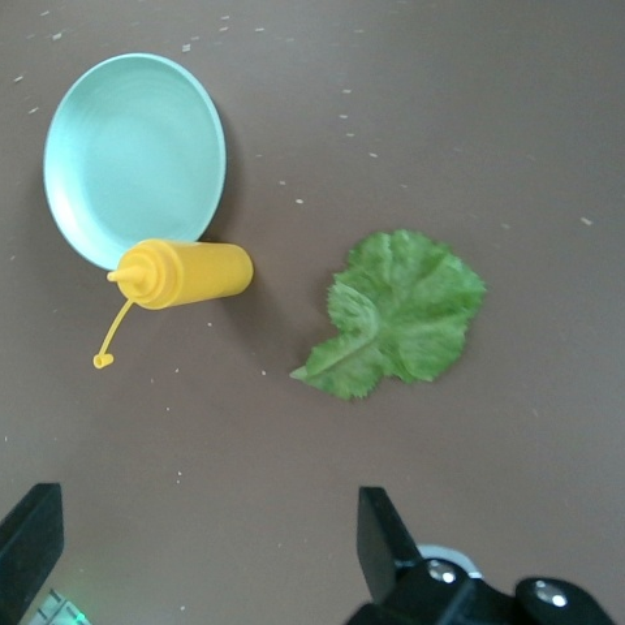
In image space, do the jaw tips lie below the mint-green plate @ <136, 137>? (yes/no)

yes

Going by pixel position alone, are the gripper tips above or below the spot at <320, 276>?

below

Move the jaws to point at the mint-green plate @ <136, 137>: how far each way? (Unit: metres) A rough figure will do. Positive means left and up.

[0.09, 0.19]

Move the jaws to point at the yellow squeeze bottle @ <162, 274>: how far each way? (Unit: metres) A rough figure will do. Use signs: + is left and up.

[0.04, 0.07]

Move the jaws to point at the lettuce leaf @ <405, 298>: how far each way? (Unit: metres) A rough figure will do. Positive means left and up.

[-0.14, 0.04]

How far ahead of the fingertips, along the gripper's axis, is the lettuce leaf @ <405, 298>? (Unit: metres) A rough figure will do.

0.24

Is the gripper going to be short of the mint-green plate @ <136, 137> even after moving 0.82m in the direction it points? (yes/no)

no

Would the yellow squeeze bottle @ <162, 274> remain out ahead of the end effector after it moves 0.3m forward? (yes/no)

no

